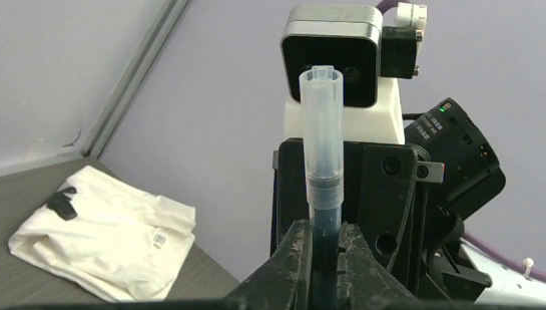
From where the camera is, is the point at 187,226 the more distant one compared to the point at 316,82?
A. Yes B. No

A. Yes

What is the distance between the camera and the point at 86,130?
A. 41.1 cm B. 89.0 cm C. 19.0 cm

B. 89.0 cm

Relative to the camera, is the point at 104,239 nearer than the point at 482,255?
A. No B. Yes

A. No

